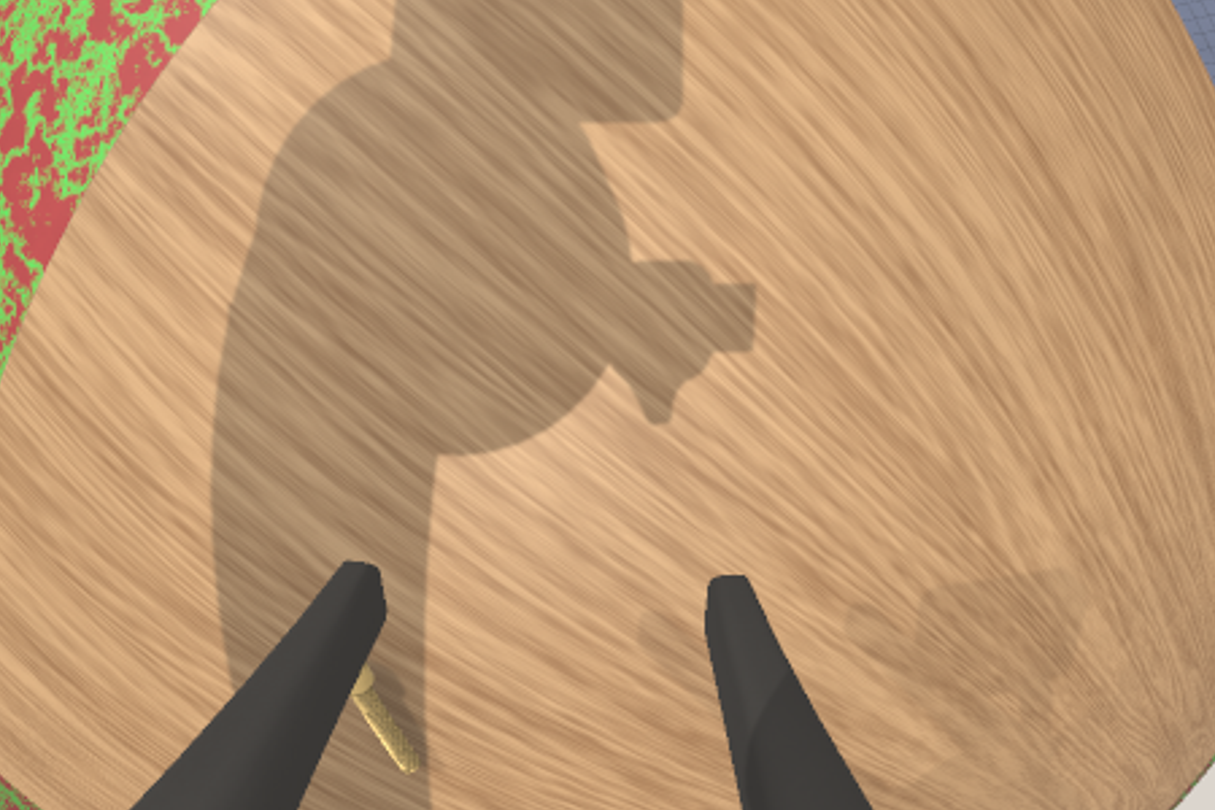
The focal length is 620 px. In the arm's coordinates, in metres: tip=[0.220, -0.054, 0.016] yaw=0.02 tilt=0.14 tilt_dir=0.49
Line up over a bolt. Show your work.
Bolt: at (384, 722)
Going straight down, the gripper lands at: (533, 459)
Error right in the image ≈ -0.051 m
Error up in the image ≈ -0.088 m
Image right, in the arm's axes = (cos(yaw), sin(yaw)) = (cos(0.02), sin(0.02)) = (1.000, 0.020)
Image up, in the arm's axes = (-sin(yaw), cos(yaw)) = (-0.020, 1.000)
Move = error right · image right + error up · image up = -0.051 · (1.000, 0.020) + (-0.088) · (-0.020, 1.000) = (-0.049, -0.089) m
Goal = tip + move = (0.220, -0.054) + (-0.049, -0.089) = (0.171, -0.143) m
Length of the move = √((-0.049)² + (-0.089)²) = 0.102 m
Lined up before the move (within 0.02 m)? 0.102 ≥ 0.02, so no
